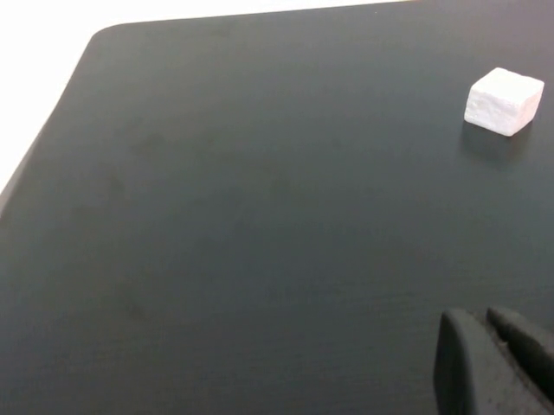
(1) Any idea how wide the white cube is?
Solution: 0.045 m
